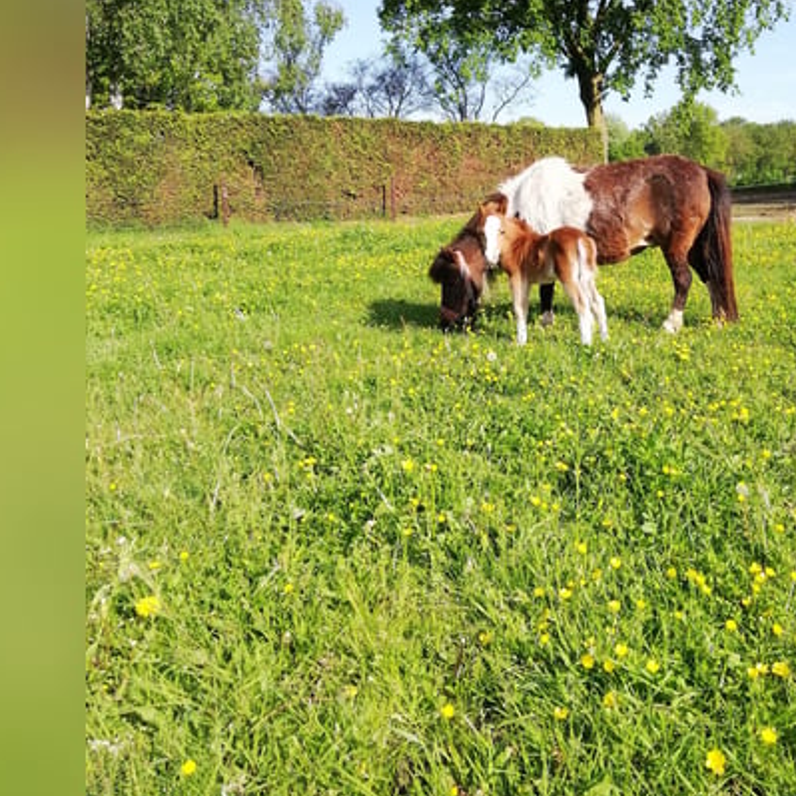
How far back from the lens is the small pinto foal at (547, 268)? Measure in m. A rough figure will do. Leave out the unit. 4.35
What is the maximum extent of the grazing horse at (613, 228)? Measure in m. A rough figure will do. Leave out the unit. 1.61
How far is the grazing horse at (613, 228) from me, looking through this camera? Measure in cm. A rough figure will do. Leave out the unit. 474
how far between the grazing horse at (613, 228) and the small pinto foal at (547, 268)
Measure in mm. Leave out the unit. 598
